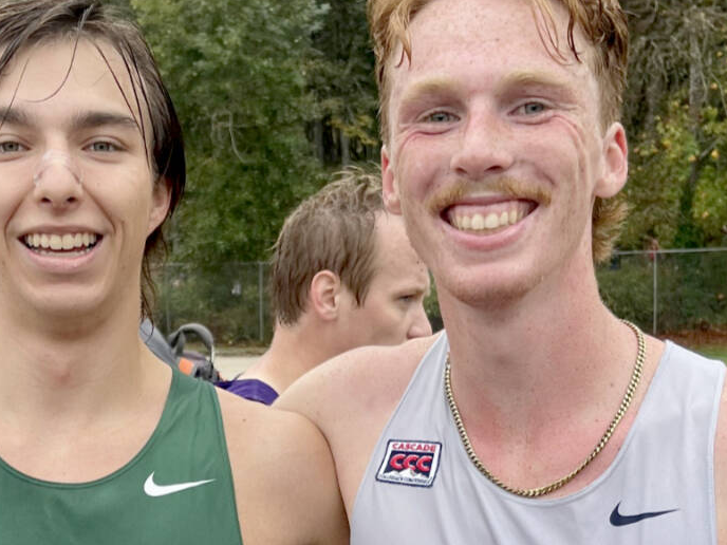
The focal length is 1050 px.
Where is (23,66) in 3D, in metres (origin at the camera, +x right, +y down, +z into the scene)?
(-0.70, -0.43, 2.11)

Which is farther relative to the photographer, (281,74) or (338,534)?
(281,74)

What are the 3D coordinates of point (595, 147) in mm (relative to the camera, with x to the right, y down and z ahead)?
(465, -253, 2152)

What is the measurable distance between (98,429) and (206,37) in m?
23.6

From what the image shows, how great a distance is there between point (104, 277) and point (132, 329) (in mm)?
183

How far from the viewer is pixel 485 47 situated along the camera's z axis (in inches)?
81.0

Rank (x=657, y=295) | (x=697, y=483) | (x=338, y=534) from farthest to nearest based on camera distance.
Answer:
(x=657, y=295) → (x=338, y=534) → (x=697, y=483)

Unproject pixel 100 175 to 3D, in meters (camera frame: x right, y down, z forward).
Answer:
(-0.52, -0.19, 2.05)

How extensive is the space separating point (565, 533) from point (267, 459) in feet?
1.97

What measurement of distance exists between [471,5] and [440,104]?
216 mm

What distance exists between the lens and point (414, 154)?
6.86ft

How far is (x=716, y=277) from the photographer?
22.0 metres

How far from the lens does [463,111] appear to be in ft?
6.78

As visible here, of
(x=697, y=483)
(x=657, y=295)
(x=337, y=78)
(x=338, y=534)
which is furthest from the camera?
(x=337, y=78)

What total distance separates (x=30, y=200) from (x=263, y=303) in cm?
2177

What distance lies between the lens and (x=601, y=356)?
2.15 metres

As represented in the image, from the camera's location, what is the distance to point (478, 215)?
2022mm

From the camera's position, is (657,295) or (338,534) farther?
(657,295)

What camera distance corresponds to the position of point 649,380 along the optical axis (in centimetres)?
212

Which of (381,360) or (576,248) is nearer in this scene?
(576,248)

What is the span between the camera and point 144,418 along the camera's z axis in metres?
2.14

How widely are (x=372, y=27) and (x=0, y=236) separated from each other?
3.14 feet

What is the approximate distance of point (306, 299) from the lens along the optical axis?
149 inches
